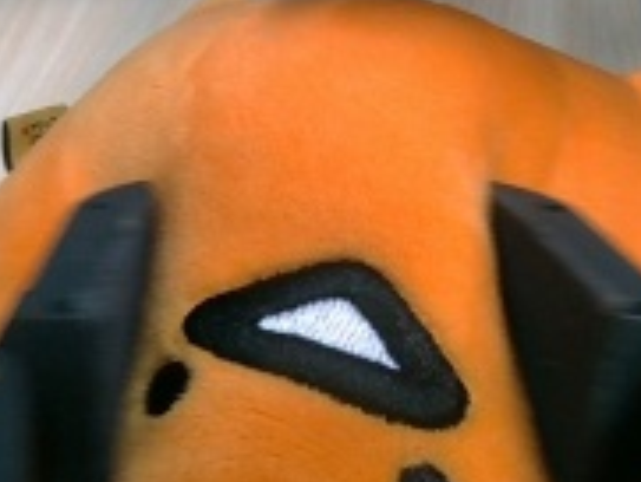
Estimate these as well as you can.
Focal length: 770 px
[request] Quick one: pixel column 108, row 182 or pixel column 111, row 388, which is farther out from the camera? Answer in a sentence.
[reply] Of pixel column 111, row 388 and pixel column 108, row 182, the more remote from the camera is pixel column 108, row 182.
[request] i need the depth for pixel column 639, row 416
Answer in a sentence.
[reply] The camera is separated from pixel column 639, row 416 by 78 millimetres.
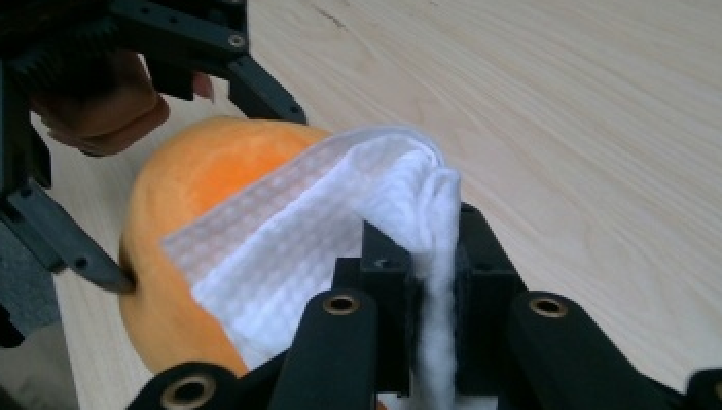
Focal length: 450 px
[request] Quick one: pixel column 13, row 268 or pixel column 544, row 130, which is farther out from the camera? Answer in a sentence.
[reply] Of pixel column 544, row 130 and pixel column 13, row 268, the more remote from the camera is pixel column 13, row 268.
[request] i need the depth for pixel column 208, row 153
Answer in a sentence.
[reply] The camera is separated from pixel column 208, row 153 by 125 millimetres.
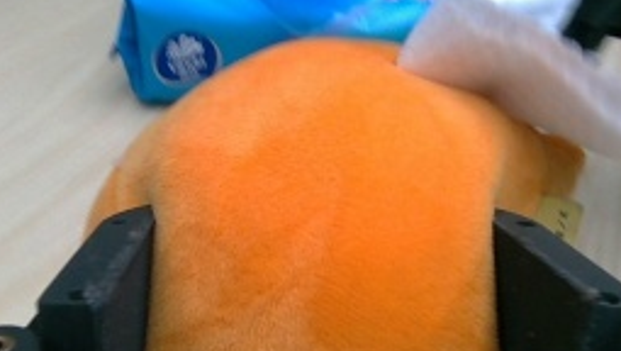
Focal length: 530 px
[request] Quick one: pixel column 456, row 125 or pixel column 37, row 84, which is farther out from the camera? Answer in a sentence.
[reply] Of pixel column 37, row 84 and pixel column 456, row 125, the more remote from the camera is pixel column 37, row 84.
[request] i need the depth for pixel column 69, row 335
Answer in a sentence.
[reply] The camera is separated from pixel column 69, row 335 by 60 millimetres.
